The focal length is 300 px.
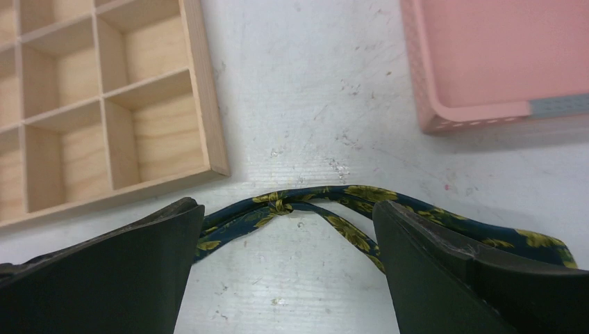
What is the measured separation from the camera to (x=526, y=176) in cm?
27.8

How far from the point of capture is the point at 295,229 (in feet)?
1.03

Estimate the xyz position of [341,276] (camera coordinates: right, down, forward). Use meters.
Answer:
(0.048, 0.109, 0.298)

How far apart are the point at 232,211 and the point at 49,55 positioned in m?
0.34

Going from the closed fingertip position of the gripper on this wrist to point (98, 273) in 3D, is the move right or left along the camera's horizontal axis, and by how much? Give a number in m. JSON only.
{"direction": "left", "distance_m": 0.043}

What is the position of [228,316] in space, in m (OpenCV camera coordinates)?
(-0.066, 0.157, 0.314)

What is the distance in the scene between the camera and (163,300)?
0.348 ft

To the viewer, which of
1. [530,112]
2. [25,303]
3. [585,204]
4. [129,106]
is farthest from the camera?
[129,106]

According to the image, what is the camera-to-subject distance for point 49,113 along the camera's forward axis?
342mm

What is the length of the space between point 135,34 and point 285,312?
38.5 centimetres

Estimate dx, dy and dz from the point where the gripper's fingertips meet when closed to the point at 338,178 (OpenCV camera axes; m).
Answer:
(0.051, -0.006, 0.164)

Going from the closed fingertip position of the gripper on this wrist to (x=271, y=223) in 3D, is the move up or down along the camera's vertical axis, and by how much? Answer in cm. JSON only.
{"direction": "down", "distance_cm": 4.2}

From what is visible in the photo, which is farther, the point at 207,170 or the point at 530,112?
the point at 207,170

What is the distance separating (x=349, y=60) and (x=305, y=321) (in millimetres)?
276

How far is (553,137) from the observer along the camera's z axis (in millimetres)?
279

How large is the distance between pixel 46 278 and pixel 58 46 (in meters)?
0.46

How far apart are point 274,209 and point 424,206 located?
0.438 feet

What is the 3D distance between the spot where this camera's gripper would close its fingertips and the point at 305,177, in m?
0.17

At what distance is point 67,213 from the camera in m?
0.34

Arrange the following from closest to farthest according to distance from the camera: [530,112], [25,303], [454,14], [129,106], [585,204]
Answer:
[25,303], [530,112], [585,204], [454,14], [129,106]

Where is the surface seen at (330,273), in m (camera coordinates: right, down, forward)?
(0.038, 0.107, 0.300)

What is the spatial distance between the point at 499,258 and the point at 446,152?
245 millimetres

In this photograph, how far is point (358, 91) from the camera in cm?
32.3

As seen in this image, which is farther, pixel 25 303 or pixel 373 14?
pixel 373 14

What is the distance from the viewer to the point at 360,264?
0.971 ft

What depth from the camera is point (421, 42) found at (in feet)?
0.76
